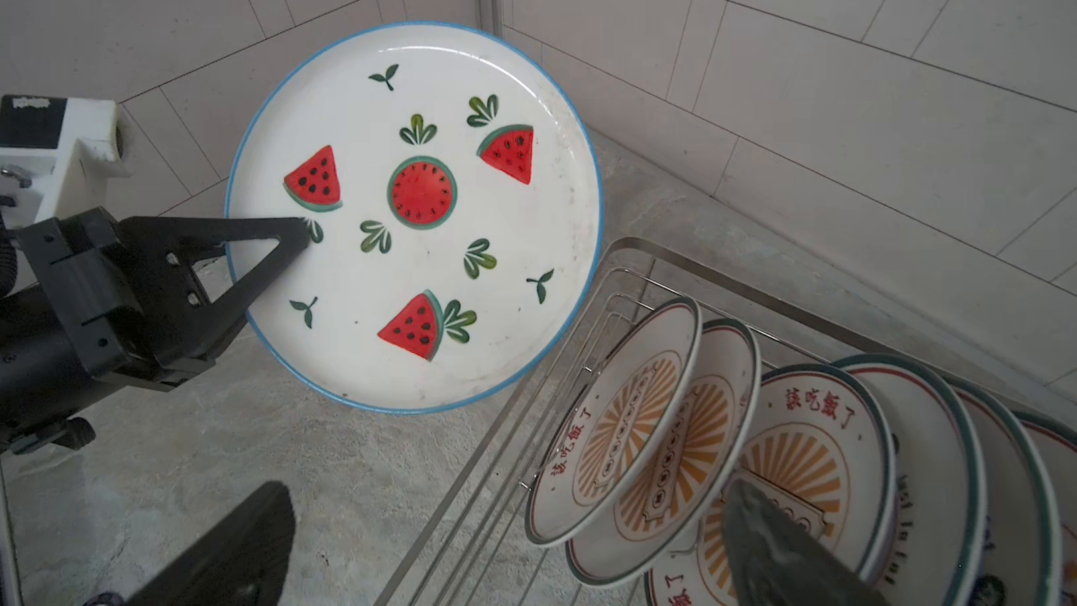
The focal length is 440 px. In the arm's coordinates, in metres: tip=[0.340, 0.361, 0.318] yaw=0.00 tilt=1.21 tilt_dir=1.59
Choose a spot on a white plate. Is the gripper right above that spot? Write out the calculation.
White plate: at (648, 390)
Going straight down, the gripper lands: below the picture
Error right in the picture ≈ 0.093 m
Error up in the picture ≈ 0.109 m
Picture right, in the arm's axes = (cos(yaw), sin(yaw)) = (cos(0.00), sin(0.00)) = (1.000, 0.000)
Picture up, in the arm's axes = (-sin(yaw), cos(yaw)) = (0.000, 1.000)
Move = error right · picture right + error up · picture up = 0.093 · (1.000, 0.000) + 0.109 · (0.000, 1.000) = (0.093, 0.109) m
Goal = tip + move = (0.340, 0.361) + (0.093, 0.109) = (0.433, 0.470) m
Distance to move = √(0.093² + 0.109²) = 0.143 m
Lined up (within 0.02 m)? 0.143 ≥ 0.02, so no
